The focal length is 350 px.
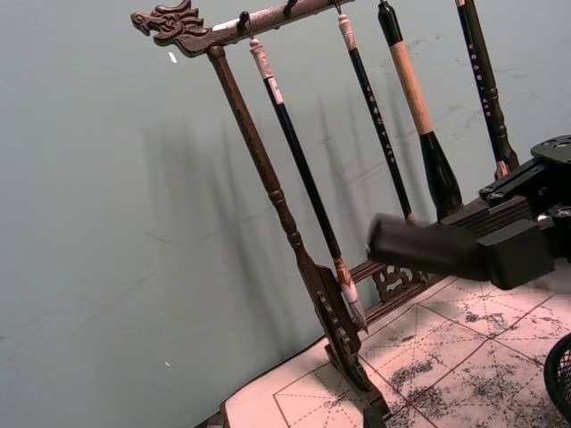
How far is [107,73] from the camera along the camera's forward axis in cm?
46.4

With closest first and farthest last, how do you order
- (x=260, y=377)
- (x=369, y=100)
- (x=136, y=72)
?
(x=369, y=100)
(x=136, y=72)
(x=260, y=377)

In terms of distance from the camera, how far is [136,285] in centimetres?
49.8

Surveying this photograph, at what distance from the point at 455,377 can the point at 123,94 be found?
552mm

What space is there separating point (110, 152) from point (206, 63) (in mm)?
182

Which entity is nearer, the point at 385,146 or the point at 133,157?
the point at 385,146

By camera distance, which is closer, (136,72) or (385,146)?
(385,146)

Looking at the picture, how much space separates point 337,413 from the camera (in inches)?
17.17

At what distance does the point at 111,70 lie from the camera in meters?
0.465

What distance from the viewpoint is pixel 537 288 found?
47.2cm

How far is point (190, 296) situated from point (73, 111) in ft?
0.983

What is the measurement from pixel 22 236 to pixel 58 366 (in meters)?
0.186

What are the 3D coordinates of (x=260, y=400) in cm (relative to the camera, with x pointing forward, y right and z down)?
(50.7, -3.9, 27.9)

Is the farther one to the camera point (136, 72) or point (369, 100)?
point (136, 72)

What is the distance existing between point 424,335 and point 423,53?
0.460 m

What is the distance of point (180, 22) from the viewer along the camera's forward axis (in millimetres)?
332

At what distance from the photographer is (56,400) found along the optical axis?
1.581 feet

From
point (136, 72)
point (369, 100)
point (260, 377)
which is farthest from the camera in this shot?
point (260, 377)

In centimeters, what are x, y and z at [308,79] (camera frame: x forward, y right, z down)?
(53.7, 3.2, -19.7)

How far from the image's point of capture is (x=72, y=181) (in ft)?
1.519

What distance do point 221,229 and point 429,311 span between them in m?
0.329

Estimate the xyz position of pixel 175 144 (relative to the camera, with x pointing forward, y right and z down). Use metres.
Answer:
(0.496, -0.158, -0.090)

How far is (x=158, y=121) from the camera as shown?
487 mm
